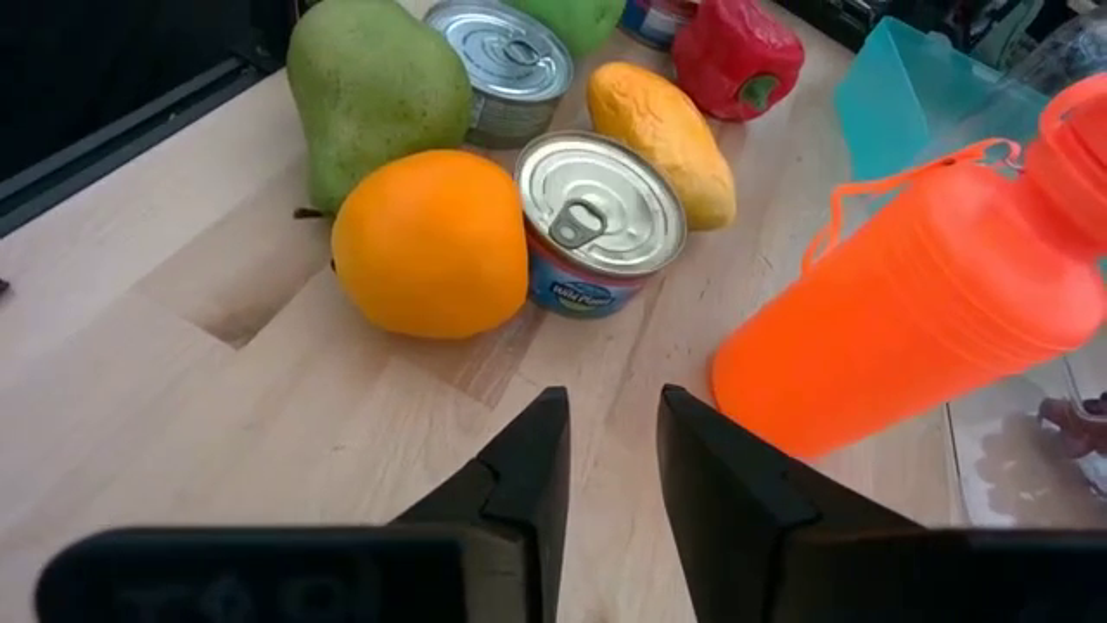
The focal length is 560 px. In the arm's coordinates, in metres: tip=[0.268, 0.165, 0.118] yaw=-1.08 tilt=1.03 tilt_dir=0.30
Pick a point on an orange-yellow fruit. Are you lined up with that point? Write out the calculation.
Orange-yellow fruit: at (428, 239)
Going straight down, the gripper lands at: (485, 555)
Offset right in the picture ≈ -0.040 m
Offset up in the picture ≈ 0.082 m
Picture right, in the arm's axes = (cos(yaw), sin(yaw)) = (cos(-1.08), sin(-1.08)) = (0.471, -0.882)
Picture up, in the arm's axes = (-sin(yaw), cos(yaw)) = (0.882, 0.471)
Move = offset right · picture right + offset up · picture up = -0.040 · (0.471, -0.882) + 0.082 · (0.882, 0.471) = (0.053, 0.074) m
Goal = tip + move = (0.268, 0.165) + (0.053, 0.074) = (0.321, 0.239) m
Length of the move = √(0.053² + 0.074²) = 0.091 m
Lined up (within 0.02 m)? 0.091 ≥ 0.02, so no
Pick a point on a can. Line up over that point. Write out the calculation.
Can: at (601, 205)
Going straight down, the gripper lands at: (485, 555)
Offset right in the picture ≈ 0.033 m
Offset up in the picture ≈ 0.145 m
Picture right, in the arm's axes = (cos(yaw), sin(yaw)) = (cos(-1.08), sin(-1.08)) = (0.471, -0.882)
Picture up, in the arm's axes = (-sin(yaw), cos(yaw)) = (0.882, 0.471)
Move = offset right · picture right + offset up · picture up = 0.033 · (0.471, -0.882) + 0.145 · (0.882, 0.471) = (0.143, 0.039) m
Goal = tip + move = (0.268, 0.165) + (0.143, 0.039) = (0.411, 0.204) m
Length of the move = √(0.143² + 0.039²) = 0.148 m
Lined up before the move (within 0.02 m)? 0.148 ≥ 0.02, so no
